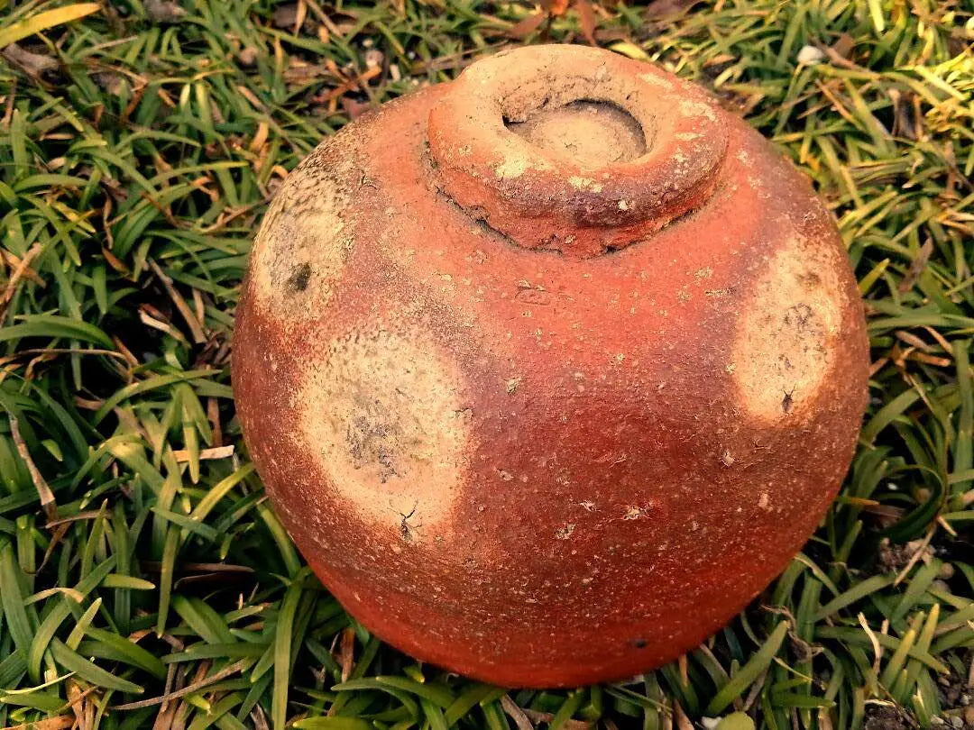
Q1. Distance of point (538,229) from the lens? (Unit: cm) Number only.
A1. 29.4

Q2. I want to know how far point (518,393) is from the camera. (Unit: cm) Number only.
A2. 28.7

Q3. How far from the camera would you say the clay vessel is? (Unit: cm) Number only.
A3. 28.7

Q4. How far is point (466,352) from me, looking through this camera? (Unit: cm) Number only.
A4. 29.0

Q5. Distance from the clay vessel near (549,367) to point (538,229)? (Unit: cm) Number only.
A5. 3.2

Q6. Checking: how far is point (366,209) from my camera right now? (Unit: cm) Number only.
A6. 31.2

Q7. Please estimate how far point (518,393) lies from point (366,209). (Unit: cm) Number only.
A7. 6.1

